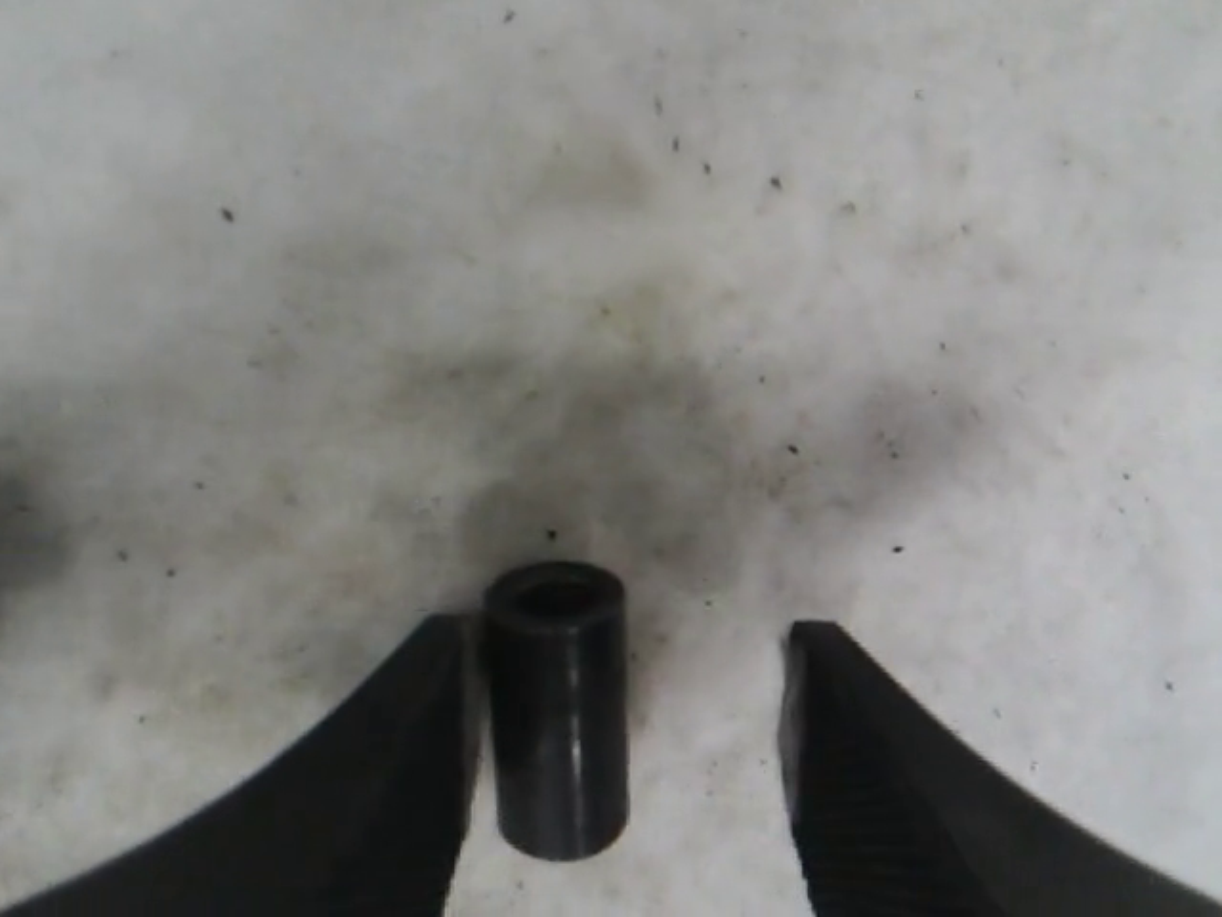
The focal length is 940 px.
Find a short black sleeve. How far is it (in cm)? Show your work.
Pixel: (558, 734)
Opposite edges: (551, 562), (560, 860)
Span in pixels = √((560 - 551)² + (860 - 562)²) = 298 px
True span ≈ 3.6 cm
Distance = focal length · true span / span in pixels = 940 · 3.6 / 298 = 11.4 cm
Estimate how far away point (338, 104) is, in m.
0.100
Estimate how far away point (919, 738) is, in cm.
8.6
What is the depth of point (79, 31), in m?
0.091
